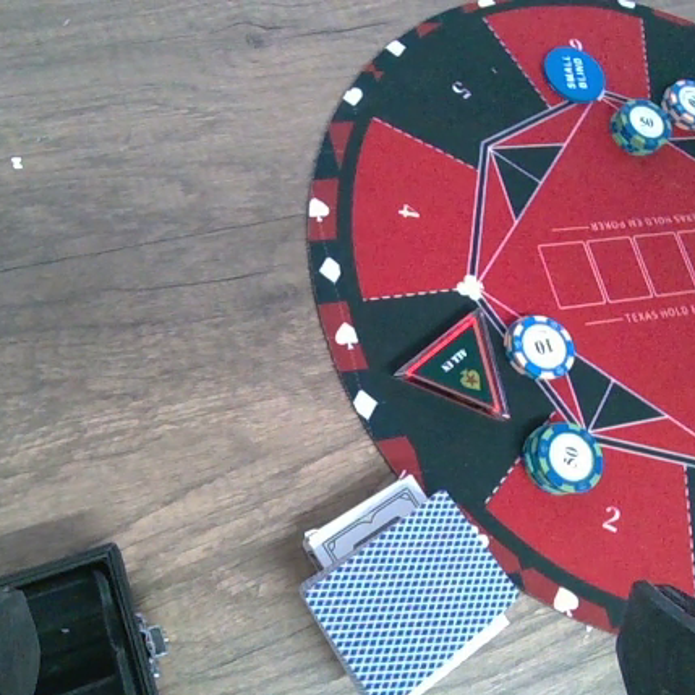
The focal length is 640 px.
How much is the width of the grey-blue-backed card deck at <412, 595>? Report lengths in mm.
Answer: Looks like 87 millimeters.
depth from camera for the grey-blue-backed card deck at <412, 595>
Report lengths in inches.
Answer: That's 11.5 inches.
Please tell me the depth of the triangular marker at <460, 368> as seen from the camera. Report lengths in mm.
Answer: Approximately 369 millimeters.
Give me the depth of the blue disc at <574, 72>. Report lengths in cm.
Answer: 46.5 centimeters, roughly.
